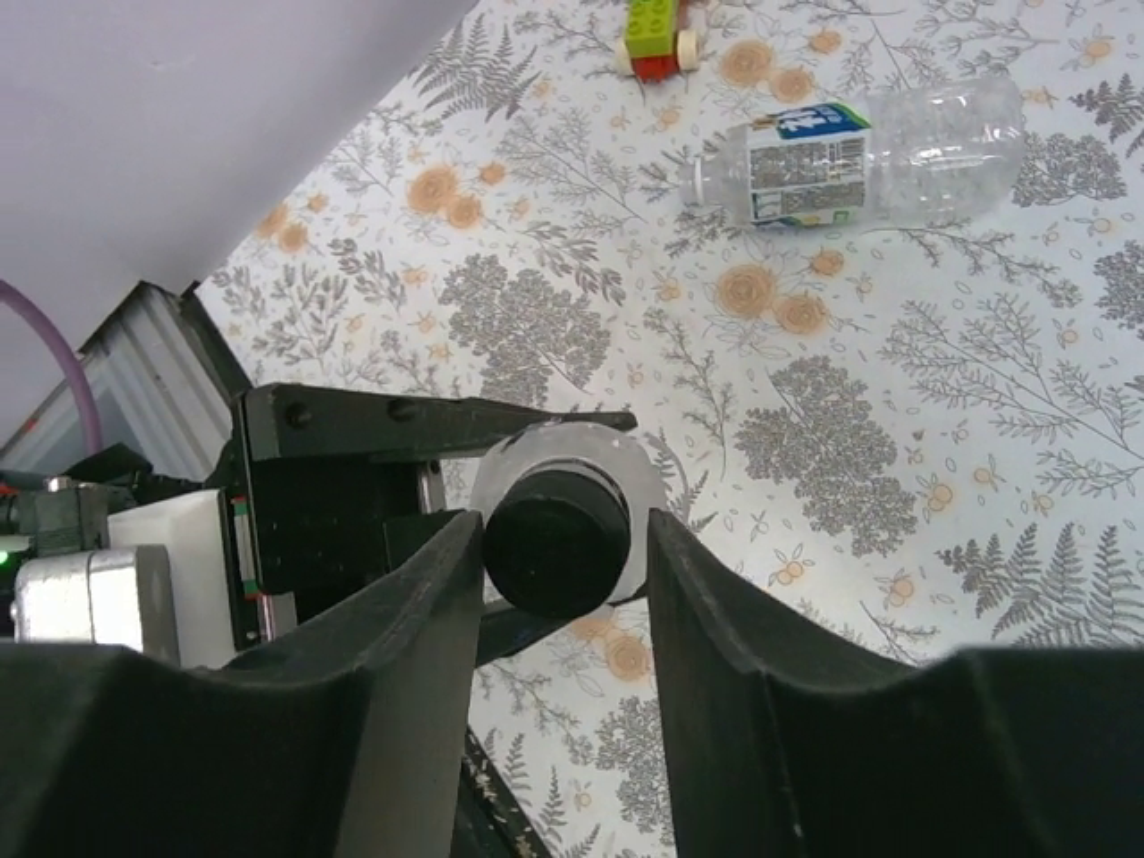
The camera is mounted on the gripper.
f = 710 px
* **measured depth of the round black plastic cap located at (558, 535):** 15 cm
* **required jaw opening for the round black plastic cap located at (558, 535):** 3 cm
